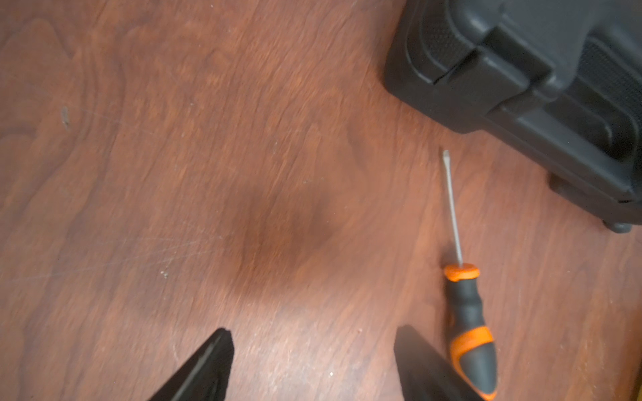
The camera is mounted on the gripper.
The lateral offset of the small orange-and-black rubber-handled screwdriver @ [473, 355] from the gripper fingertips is 3.9 in to the right.
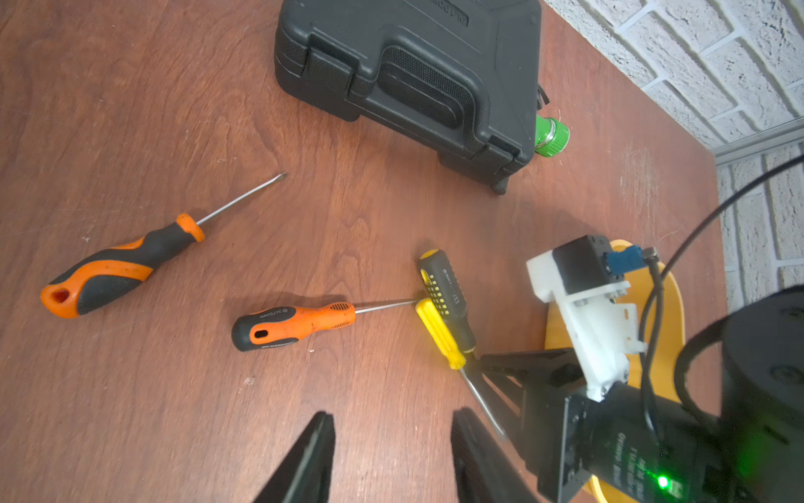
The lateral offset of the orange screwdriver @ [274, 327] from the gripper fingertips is 3.2 in to the left.
